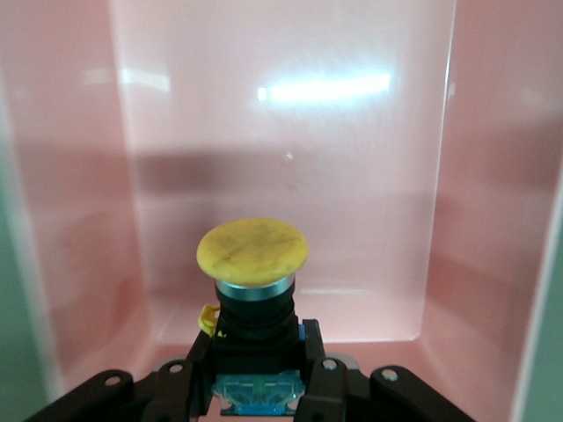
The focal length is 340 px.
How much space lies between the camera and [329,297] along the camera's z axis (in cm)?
26.4

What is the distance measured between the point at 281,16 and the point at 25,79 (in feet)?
0.472

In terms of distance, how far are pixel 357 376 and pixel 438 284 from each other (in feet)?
0.478

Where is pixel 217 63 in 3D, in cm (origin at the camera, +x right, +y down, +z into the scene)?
(-4.2, -9.6, 21.8)

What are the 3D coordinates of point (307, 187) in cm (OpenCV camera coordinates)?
(1.7, -1.7, 24.0)

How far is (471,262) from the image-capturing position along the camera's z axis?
201 mm

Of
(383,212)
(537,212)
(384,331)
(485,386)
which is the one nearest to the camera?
(537,212)

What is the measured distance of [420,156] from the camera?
0.235m

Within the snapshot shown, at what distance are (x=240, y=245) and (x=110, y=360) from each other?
0.548 ft

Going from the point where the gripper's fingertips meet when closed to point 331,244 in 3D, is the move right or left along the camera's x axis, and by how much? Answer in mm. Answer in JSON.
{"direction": "right", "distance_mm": 46}

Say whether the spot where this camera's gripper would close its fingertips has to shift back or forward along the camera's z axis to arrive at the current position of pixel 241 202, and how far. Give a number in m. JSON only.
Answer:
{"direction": "forward", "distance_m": 0.079}

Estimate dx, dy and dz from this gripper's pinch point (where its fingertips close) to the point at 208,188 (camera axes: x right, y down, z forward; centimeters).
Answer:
(-4.2, -7.7, 7.6)

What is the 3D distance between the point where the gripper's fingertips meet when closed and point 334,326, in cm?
12.3

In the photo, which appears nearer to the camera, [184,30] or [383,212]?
[184,30]

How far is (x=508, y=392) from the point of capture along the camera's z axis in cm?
17.5

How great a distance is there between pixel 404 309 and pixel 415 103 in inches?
6.10

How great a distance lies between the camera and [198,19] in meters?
0.211

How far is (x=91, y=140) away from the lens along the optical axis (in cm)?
20.6

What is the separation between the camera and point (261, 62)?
21.8 cm

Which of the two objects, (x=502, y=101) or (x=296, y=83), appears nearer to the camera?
(x=502, y=101)

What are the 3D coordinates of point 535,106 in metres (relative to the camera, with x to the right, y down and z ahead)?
(0.114, -0.048, 0.153)

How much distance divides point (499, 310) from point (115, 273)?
0.772 ft

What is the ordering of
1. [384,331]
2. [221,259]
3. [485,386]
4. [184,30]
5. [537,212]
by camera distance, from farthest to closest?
[384,331]
[184,30]
[485,386]
[537,212]
[221,259]

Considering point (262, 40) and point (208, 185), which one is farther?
point (208, 185)

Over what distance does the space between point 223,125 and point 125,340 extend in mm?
168

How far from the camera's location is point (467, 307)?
0.205m

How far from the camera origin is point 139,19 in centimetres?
21.0
